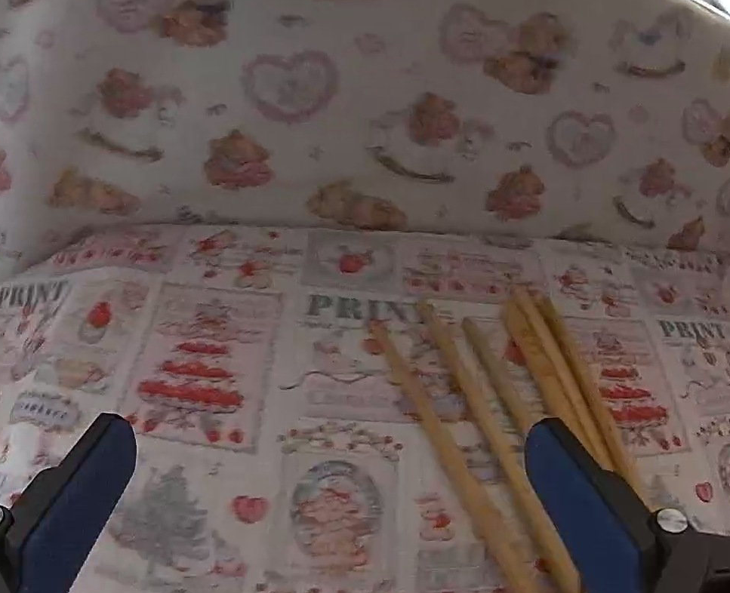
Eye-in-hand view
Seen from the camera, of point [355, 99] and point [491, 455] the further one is point [355, 99].
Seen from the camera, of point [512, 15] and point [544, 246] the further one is point [544, 246].
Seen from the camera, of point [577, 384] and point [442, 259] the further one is point [442, 259].
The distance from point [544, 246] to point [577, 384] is 0.087 metres.
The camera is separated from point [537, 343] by 0.182 metres.
